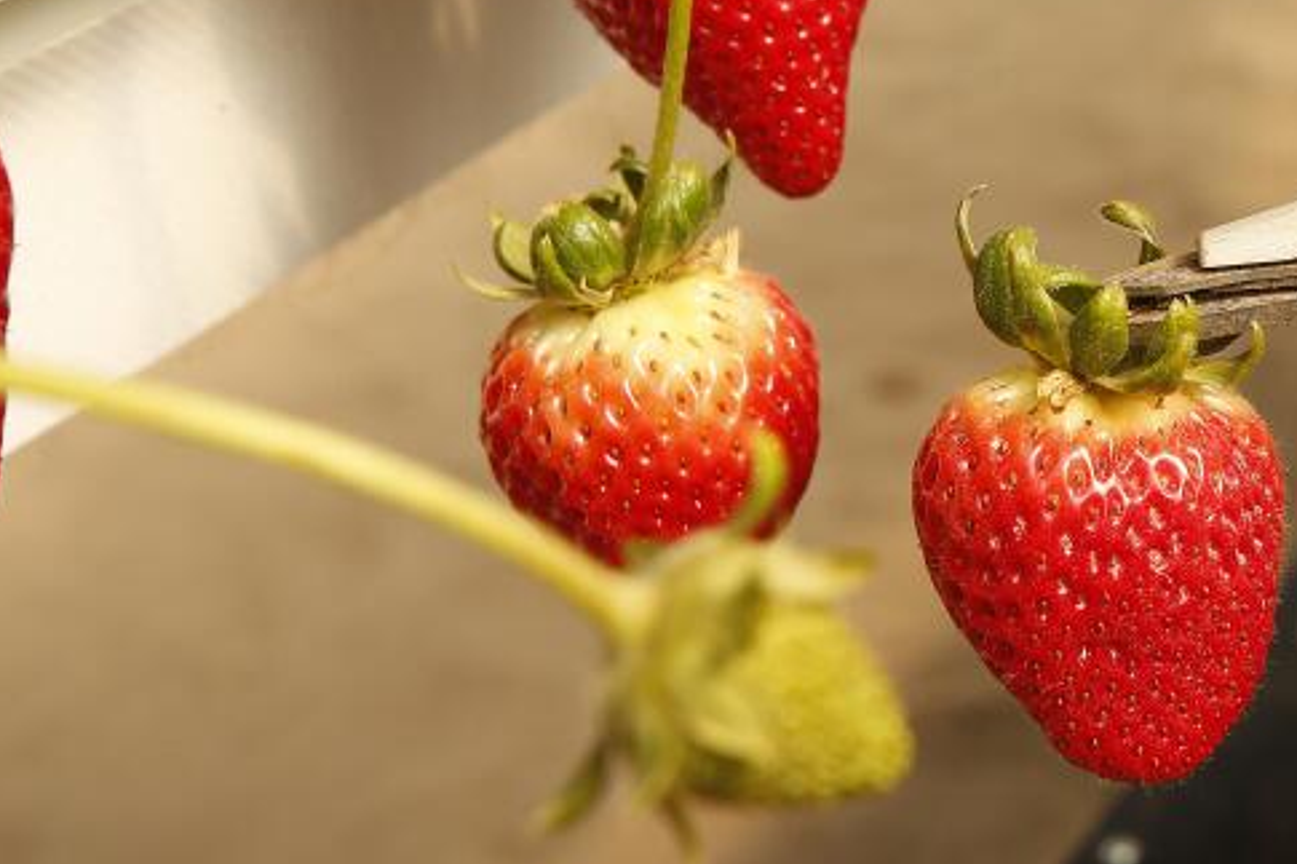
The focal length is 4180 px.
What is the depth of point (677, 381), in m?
0.362
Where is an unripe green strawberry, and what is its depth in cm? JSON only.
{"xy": [803, 718], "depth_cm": 28.1}
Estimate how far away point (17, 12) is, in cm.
41.8
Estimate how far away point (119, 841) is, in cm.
101.7
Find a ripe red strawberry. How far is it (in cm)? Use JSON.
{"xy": [1108, 525], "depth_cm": 36.8}
